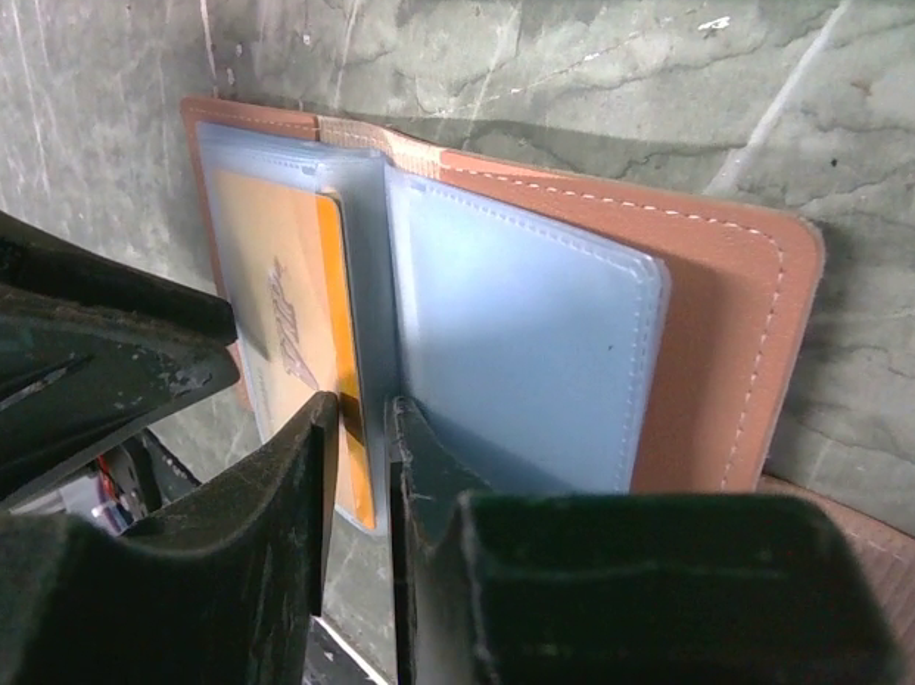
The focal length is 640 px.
Right now, the yellow-orange credit card is 4.7 centimetres from the gripper tips.
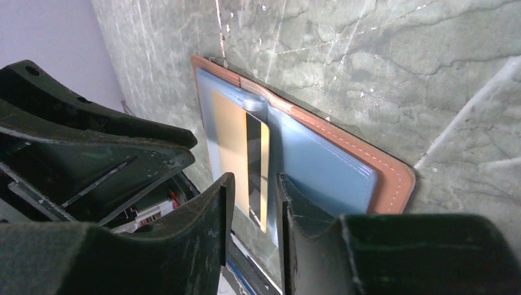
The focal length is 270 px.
Right now, the gold card is 2.7 centimetres from the gripper tips.
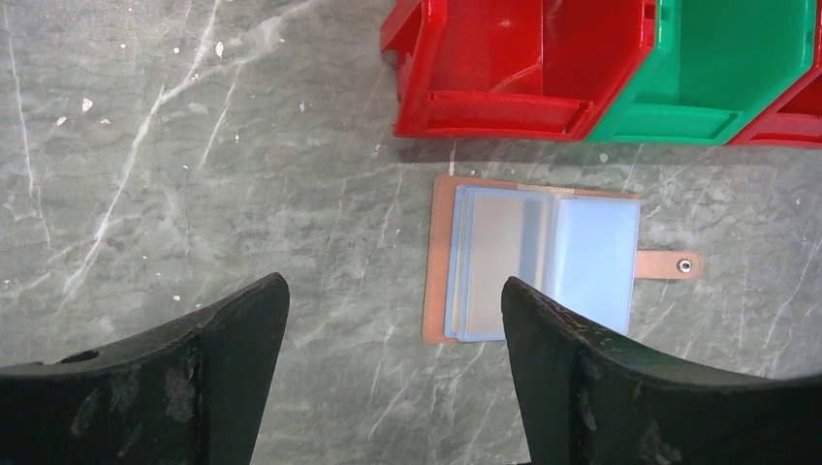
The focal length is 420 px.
Right now, the red bin at [518, 67] is 18.7 centimetres from the gripper tips.
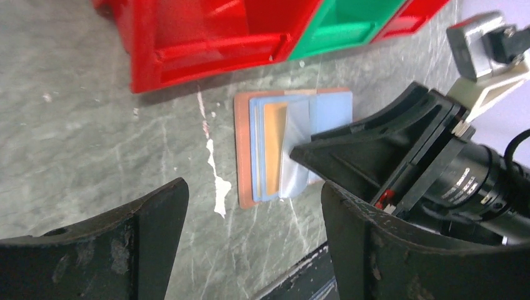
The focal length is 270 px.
Right now, the red bin at [197, 24] is 12.7 centimetres from the gripper tips.
